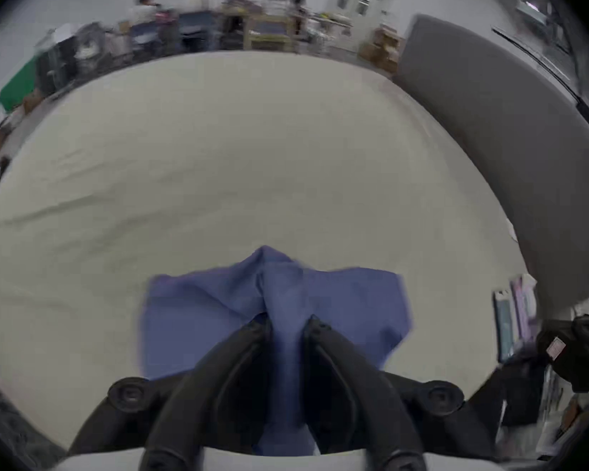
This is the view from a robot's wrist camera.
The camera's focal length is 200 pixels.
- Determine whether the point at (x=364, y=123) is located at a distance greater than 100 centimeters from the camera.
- no
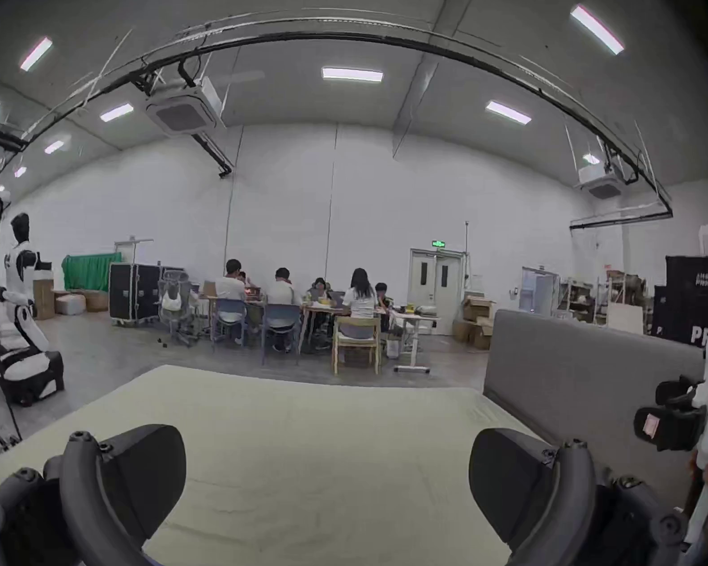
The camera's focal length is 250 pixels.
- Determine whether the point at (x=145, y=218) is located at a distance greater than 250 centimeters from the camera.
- yes
